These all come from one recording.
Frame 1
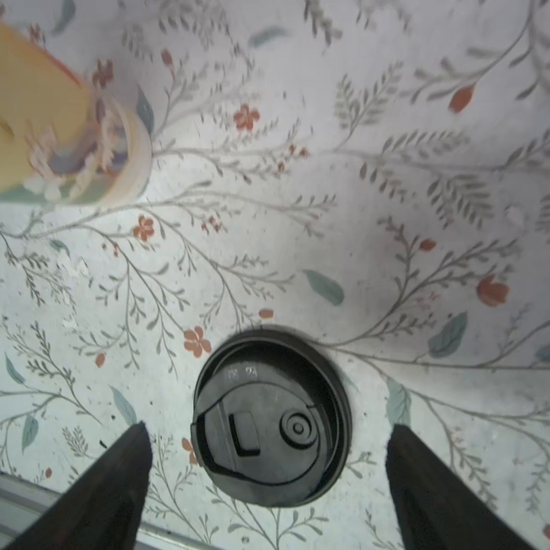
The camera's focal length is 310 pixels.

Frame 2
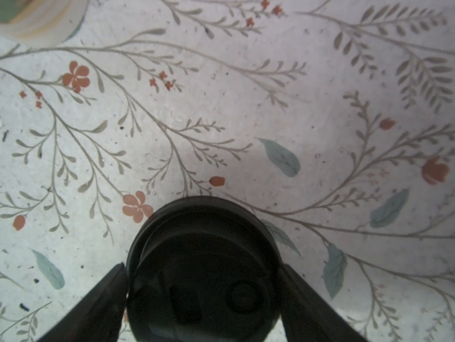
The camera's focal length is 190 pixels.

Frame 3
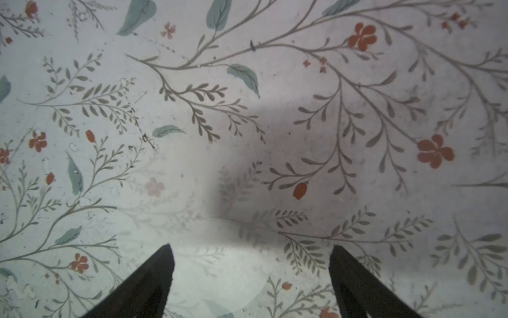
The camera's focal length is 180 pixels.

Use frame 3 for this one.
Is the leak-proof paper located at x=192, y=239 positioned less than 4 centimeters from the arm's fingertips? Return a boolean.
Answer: False
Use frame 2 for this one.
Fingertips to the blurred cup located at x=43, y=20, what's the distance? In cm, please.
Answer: Approx. 13.5 centimeters
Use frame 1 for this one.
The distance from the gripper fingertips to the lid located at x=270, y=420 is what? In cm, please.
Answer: Approx. 6.4 centimeters
